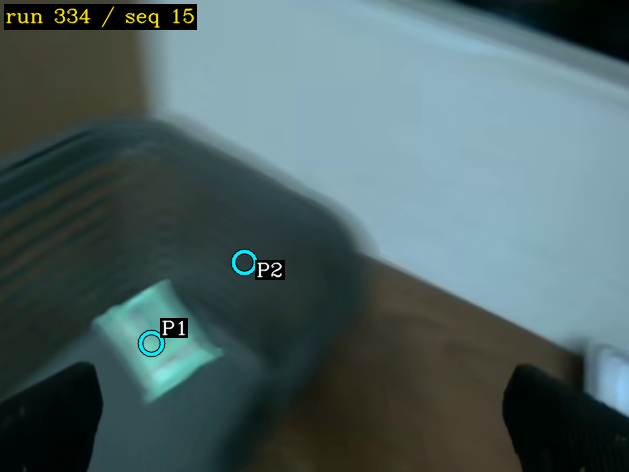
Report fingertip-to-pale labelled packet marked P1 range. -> 44.8 centimeters from the fingertips.
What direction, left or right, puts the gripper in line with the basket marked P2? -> Left.
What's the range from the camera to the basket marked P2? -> 44.7 centimeters, roughly.
